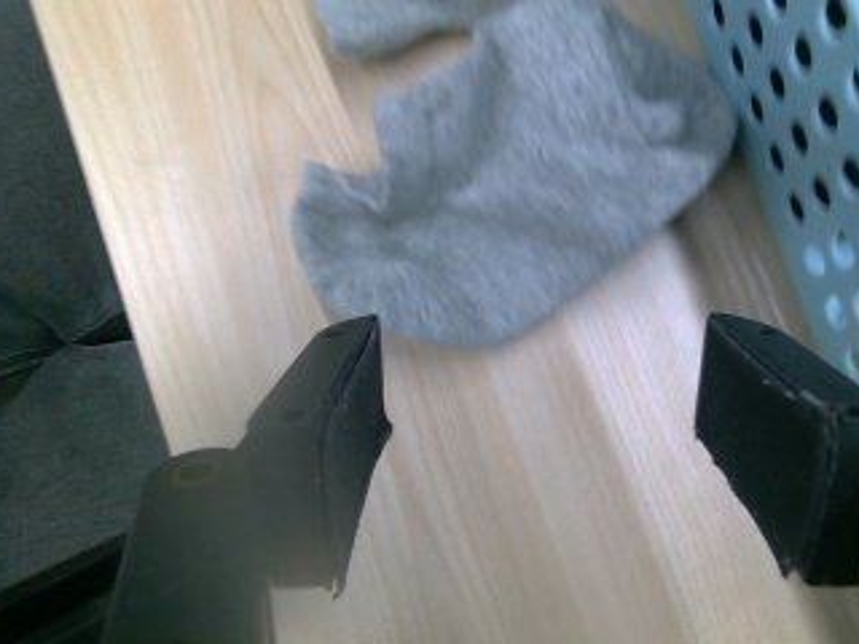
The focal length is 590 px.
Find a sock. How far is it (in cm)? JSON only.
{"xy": [557, 140], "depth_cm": 18.8}
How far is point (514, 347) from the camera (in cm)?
18.5
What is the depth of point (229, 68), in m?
0.198
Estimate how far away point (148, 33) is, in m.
0.201
